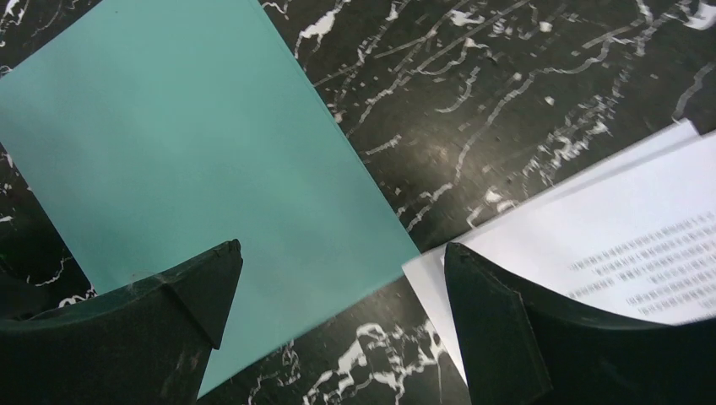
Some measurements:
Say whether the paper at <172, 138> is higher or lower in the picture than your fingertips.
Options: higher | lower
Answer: higher
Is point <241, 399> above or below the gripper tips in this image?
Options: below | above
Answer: below
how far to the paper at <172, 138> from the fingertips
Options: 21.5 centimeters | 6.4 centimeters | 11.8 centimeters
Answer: 21.5 centimeters
